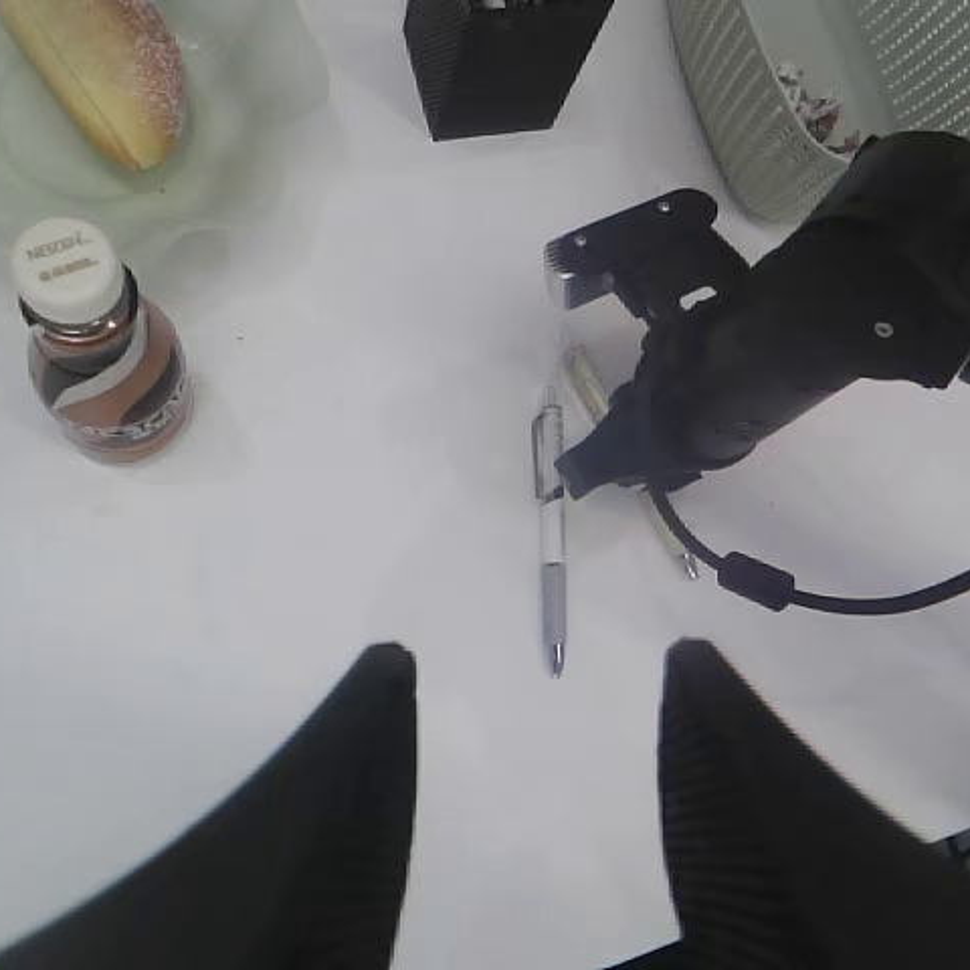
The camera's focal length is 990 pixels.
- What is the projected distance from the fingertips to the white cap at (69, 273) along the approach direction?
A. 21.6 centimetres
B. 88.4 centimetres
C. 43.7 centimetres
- A
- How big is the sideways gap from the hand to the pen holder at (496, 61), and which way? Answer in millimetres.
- left 18 millimetres
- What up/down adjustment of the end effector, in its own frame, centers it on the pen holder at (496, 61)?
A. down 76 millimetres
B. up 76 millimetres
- B
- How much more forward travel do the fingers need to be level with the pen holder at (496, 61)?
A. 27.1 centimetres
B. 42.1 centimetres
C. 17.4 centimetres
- B
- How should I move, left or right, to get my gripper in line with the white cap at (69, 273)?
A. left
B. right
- A
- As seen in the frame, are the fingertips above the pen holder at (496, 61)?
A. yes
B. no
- B
